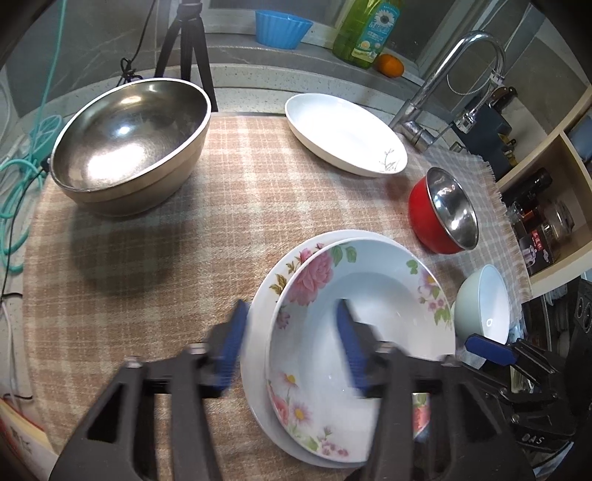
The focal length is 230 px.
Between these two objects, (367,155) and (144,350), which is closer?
(144,350)

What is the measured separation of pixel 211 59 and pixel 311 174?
0.296 metres

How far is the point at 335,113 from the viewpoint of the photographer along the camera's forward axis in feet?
1.011

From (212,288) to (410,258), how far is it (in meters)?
0.166

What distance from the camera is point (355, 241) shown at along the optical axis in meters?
0.170

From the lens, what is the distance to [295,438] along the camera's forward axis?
0.100m

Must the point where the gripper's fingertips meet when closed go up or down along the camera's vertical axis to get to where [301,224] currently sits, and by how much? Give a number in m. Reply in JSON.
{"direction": "up", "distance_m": 0.055}

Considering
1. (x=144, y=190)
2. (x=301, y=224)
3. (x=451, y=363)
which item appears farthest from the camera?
(x=301, y=224)

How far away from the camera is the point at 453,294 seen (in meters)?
0.240

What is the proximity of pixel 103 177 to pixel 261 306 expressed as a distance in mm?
176

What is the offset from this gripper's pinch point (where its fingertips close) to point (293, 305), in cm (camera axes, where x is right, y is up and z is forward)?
(0.1, -0.4, 1.2)

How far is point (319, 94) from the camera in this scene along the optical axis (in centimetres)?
29.5

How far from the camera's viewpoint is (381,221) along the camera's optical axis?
242 mm

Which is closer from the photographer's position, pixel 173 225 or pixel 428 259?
pixel 173 225

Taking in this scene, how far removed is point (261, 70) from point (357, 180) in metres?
0.281

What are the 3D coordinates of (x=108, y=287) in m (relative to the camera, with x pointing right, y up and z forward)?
(-0.148, -0.034, 0.137)

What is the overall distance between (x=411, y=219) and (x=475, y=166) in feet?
1.533

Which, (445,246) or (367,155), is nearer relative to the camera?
(445,246)

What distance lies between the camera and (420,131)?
1.085 ft

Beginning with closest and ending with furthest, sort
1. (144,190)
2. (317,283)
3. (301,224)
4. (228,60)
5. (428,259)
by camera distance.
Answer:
(144,190) → (317,283) → (301,224) → (428,259) → (228,60)

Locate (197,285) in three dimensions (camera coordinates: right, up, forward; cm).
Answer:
(-7.2, -3.0, 15.9)

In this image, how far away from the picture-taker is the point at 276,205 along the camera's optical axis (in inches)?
8.26

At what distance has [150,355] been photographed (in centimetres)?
12.9

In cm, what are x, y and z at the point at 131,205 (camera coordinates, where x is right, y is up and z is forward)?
(-11.4, 2.8, 13.0)

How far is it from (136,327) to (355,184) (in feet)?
0.863

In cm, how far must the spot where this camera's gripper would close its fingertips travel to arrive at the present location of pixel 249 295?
5.2

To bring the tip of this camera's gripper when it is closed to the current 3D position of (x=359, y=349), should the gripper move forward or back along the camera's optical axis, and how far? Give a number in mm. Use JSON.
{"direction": "back", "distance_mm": 53}
